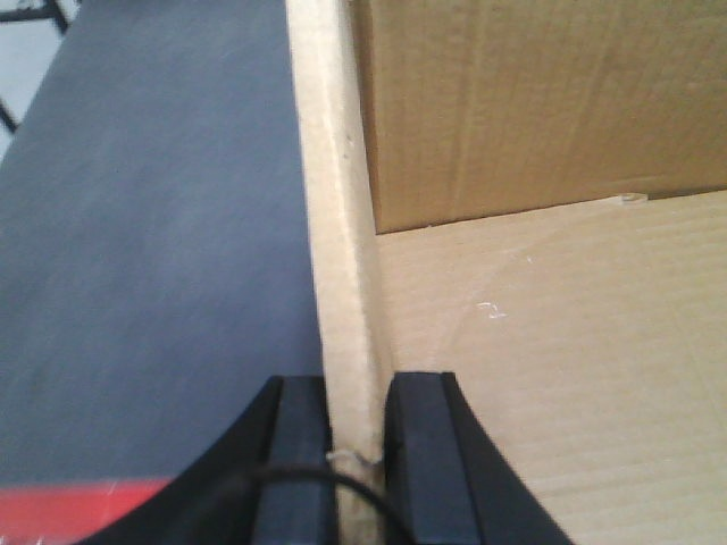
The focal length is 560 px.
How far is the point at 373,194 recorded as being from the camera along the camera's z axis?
301 millimetres

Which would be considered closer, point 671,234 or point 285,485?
point 285,485

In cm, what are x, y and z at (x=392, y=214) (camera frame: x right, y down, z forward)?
(2.4, -2.0, 31.6)

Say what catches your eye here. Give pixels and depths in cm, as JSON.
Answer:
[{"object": "belt", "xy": [148, 226], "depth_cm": 61.8}]

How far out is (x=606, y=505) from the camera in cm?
25.1

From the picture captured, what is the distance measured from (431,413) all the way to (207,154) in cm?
64.5

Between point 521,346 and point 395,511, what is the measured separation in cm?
23.2

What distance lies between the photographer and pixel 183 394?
48.6cm

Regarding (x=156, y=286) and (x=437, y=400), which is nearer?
(x=437, y=400)

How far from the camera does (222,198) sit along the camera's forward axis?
64.0cm

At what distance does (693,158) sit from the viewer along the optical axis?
30.7cm

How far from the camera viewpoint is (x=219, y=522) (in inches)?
2.57

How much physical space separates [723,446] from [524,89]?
7.45 inches

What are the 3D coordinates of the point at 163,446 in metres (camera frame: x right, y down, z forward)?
(-0.151, 0.161, 0.457)

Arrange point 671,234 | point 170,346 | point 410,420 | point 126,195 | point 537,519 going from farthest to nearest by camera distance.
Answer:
1. point 126,195
2. point 170,346
3. point 671,234
4. point 410,420
5. point 537,519

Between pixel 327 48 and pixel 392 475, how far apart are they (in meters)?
0.09

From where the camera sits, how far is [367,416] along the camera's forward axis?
0.293 ft

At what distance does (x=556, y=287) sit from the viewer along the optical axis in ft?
1.00
